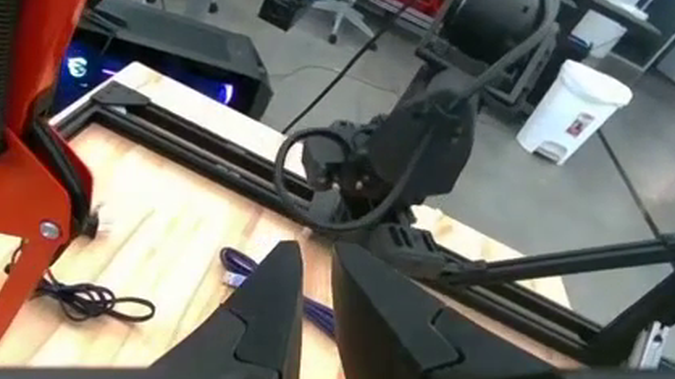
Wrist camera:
Input: depth of the surface at <464, 207>
Answer in a sentence.
Output: That's 2.73 meters.
Input: 7.4 meters: is the surface at <503, 115> farther than that from the camera? (Y/N)
Output: N
Input: Which is further into the scene, the surface at <173, 210> or the surface at <289, 39>? Answer in a sentence.
Output: My answer is the surface at <289, 39>.
Input: Estimate how far from the lens the surface at <559, 76> is. Answer in a sentence.
Output: That's 3.44 meters.
Input: How far back from the lens is the surface at <285, 74>? Tell me briefly.
Output: 3.03 meters.
